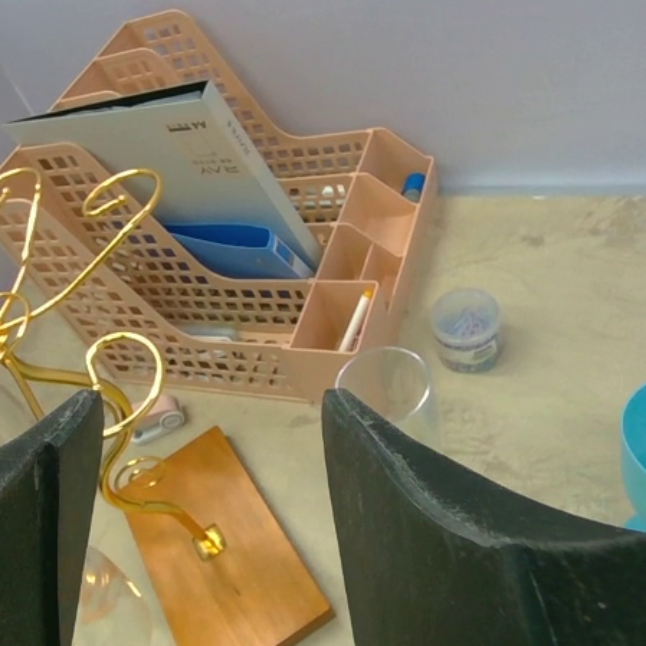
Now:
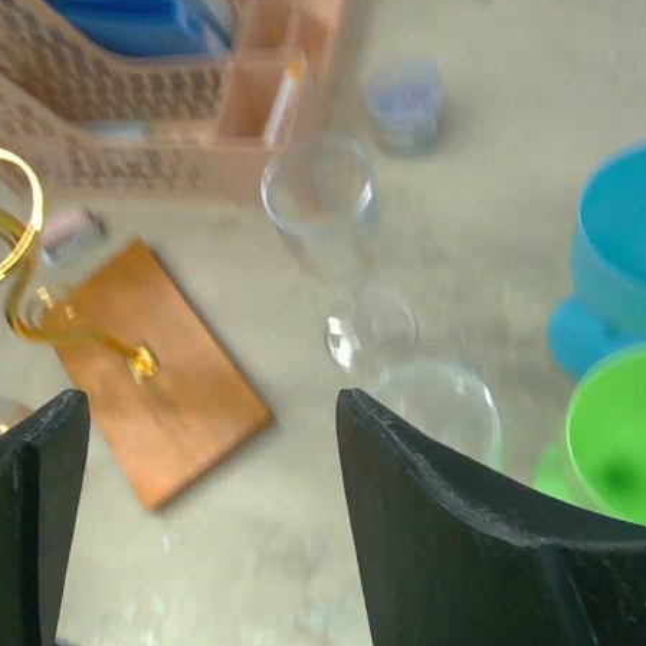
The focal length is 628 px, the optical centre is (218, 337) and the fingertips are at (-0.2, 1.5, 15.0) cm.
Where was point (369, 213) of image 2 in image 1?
[429, 412]
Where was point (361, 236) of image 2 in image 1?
[423, 433]
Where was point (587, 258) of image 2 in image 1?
[633, 468]
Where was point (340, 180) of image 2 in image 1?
[405, 386]
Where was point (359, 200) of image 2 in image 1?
[420, 402]
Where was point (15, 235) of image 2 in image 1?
[121, 408]
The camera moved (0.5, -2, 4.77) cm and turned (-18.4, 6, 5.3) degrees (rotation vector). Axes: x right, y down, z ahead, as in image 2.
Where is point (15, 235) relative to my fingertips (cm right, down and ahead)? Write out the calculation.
Match in image 1: (121, 408)
Lens distortion: small
Without the rotation = (121, 408) rotated by (18.4, -6, -5.3) degrees = (48, 216)
Parallax in x = 48 − 15 = 33 px
Pixels from centre = 48 − 218 = -170 px
Depth = (focal length × move right − pixels from centre × move ahead) / parallax = (628 × 0.5 − (-170) × 4.77) / 33 = (314 − (-810.9)) / 33 = 1124.9 / 33 = 34.1 cm
Right of the camera = (x − centre x) × depth / focal length = (15 − 218) × 34.1 / 628 = -11.0 cm
Down from the camera = (y − centre y) × depth / focal length = (235 − 337) × 34.1 / 628 = -5.5 cm
Offset = (right, down, depth) − fingertips = (-11.0, -5.5, 34.1) − (-0.2, 1.5, 15.0) = (-10.8, -7.0, 19.1) cm
Is that point where the fingertips would close? no
